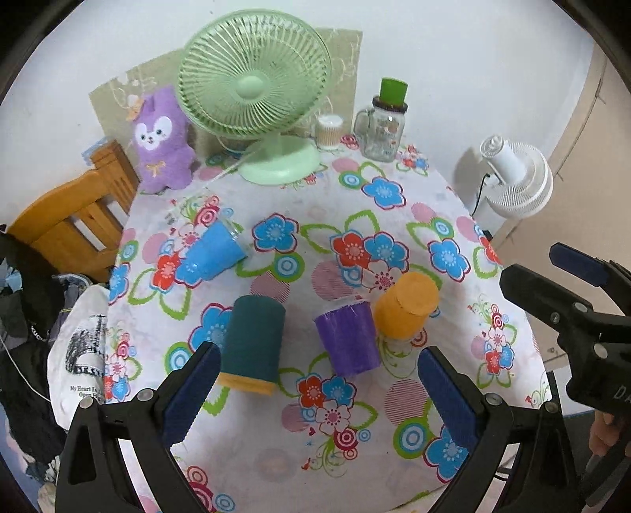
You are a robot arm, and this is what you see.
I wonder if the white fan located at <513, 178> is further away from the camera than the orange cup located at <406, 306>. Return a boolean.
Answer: true
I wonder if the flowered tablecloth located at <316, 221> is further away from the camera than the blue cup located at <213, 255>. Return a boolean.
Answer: true
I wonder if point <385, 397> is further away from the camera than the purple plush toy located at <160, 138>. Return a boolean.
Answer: false
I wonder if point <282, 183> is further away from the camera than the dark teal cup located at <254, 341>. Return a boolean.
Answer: true
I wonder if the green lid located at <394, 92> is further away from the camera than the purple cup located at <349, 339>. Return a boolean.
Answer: true
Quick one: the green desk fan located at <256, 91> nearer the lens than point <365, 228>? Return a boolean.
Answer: true
